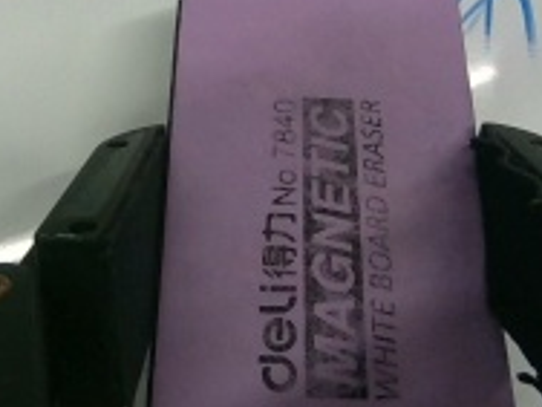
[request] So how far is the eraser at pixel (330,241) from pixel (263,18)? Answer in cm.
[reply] 3.7 cm
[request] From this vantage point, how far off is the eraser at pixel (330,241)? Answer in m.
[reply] 0.084 m
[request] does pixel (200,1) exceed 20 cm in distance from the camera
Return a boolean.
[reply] false
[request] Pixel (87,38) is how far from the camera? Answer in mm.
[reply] 134 mm
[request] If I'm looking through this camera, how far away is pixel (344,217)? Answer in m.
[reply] 0.086 m
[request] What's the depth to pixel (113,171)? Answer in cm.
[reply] 8.0 cm
